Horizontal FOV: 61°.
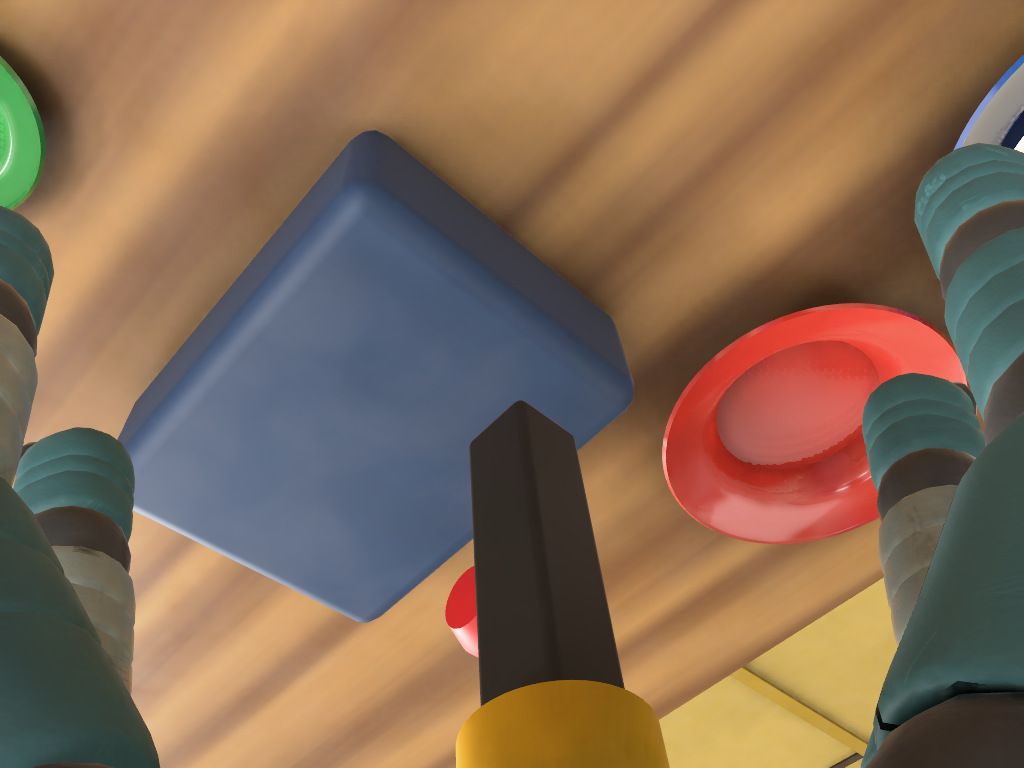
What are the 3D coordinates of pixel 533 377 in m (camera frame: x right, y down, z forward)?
(0.006, -0.002, 0.253)

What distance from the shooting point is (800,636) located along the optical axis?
5.984 feet

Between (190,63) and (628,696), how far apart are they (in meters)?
0.21

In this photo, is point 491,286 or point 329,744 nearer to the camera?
point 491,286

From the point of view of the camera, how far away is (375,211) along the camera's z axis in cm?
22.1

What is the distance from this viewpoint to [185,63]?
243mm

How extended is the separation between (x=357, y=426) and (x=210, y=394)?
0.141 feet

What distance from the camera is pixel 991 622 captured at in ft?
0.17

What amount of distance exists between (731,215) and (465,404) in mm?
108

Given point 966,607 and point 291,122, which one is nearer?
point 966,607

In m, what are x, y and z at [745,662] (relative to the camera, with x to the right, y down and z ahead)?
(0.115, 0.137, 0.424)

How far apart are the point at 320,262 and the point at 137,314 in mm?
97

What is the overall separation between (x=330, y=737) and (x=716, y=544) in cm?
22.0

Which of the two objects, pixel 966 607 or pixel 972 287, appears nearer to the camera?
pixel 966 607

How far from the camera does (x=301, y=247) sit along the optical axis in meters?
0.23

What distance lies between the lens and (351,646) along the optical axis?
39.6 centimetres

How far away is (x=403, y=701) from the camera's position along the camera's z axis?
0.42 metres

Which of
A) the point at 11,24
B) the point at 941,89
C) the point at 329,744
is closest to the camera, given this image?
the point at 11,24

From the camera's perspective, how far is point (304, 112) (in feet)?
0.83

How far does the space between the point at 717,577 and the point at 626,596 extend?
4.1cm

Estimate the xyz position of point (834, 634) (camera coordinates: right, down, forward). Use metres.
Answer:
(0.683, 0.530, 1.828)

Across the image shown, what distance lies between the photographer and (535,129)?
0.26 meters

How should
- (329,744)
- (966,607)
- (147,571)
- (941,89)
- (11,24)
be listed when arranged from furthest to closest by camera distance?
1. (329,744)
2. (147,571)
3. (941,89)
4. (11,24)
5. (966,607)
